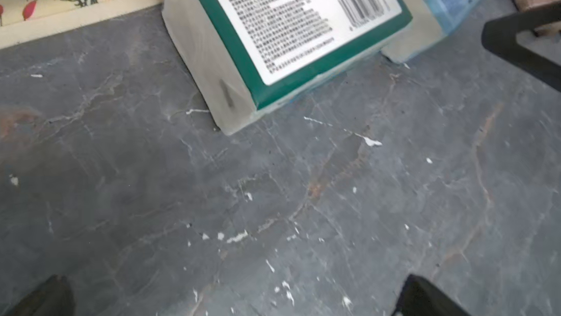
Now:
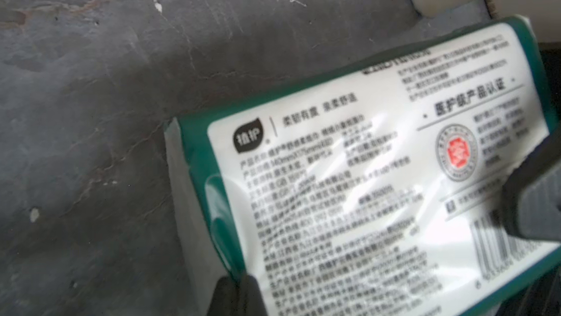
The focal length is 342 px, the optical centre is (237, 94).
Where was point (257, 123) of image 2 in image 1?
moved
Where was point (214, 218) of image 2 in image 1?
moved
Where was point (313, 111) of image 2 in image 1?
moved
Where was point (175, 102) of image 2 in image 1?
[28, 278]
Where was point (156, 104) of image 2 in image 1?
[5, 286]
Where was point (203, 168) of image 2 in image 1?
moved
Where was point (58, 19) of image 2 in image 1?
out of view
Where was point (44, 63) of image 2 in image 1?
out of view
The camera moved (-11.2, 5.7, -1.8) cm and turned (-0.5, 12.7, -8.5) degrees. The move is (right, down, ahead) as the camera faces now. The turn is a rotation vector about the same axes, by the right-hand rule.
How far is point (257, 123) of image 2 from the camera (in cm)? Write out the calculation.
Match in image 1: it moved, so can't triangulate
Estimated depth ≈ 10.0 cm
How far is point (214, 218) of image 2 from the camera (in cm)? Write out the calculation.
Match in image 1: it moved, so can't triangulate
Estimated depth ≈ 9.2 cm
